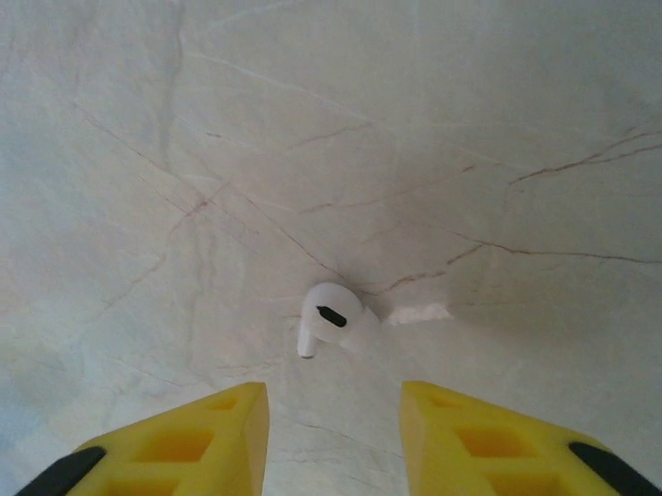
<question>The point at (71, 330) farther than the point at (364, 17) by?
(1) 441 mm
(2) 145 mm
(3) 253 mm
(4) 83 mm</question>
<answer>2</answer>
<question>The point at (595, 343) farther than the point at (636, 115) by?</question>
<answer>20 mm</answer>
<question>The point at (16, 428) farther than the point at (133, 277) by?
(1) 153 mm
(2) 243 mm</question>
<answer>2</answer>
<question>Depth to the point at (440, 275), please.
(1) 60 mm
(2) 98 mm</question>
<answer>2</answer>
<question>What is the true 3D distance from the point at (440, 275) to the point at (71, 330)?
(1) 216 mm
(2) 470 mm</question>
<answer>1</answer>
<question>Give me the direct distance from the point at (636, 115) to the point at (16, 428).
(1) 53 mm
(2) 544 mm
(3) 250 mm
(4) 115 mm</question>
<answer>2</answer>
